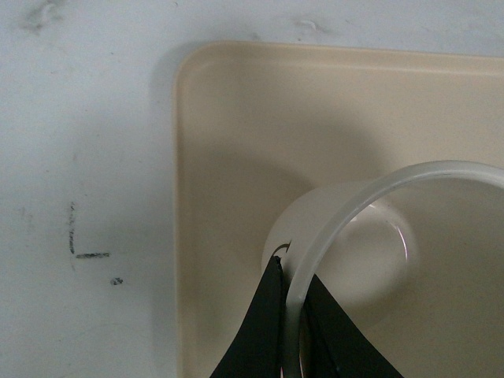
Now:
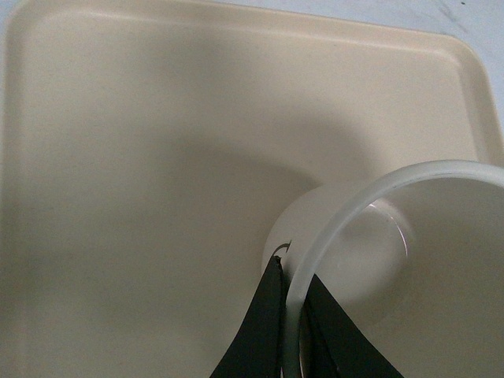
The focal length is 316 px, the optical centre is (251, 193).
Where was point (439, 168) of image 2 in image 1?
moved
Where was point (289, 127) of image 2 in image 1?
[389, 153]
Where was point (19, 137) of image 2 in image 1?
[177, 168]
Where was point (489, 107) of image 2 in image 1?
out of view
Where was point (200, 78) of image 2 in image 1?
[312, 113]
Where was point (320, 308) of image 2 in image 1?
on the gripper
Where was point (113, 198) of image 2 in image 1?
[251, 217]
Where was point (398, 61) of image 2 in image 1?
[483, 87]
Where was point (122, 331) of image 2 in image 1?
hidden
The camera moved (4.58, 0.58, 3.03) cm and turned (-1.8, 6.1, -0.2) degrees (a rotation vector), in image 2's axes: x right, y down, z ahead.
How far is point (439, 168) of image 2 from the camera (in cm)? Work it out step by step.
In image 1: it moved, so can't triangulate
Depth by eye ~ 7.9 cm
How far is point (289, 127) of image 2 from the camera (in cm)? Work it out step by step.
In image 1: (389, 153)
Lens distortion: small
Corrected for the turn = (389, 153) rotated by (1.8, -6.1, 0.2) degrees = (351, 145)
Disparity in x = 351 - 289 = 62 px
Pixels from centre = 351 - 251 = 100 px
Depth = (focal length * move right - pixels from centre * move ahead) / disparity = (316 * 4.58 - 100 * 3.03) / 62 = (1447.28 - 303) / 62 = 1144.28 / 62 = 18.5 cm
